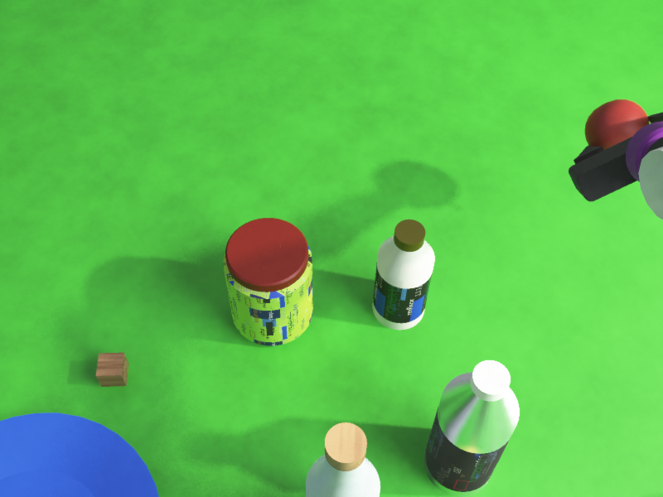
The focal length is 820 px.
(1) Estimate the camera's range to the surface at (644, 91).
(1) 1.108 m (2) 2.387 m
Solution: (1)
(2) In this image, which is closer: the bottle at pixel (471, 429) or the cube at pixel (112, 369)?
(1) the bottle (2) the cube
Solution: (1)
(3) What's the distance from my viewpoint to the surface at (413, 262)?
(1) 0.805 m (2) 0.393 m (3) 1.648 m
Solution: (1)
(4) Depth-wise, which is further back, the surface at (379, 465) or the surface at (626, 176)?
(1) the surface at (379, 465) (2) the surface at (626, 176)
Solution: (1)
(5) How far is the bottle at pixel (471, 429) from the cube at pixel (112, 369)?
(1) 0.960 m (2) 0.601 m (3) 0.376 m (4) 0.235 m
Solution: (3)
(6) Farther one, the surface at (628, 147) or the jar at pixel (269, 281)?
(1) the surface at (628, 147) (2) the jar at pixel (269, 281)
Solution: (2)
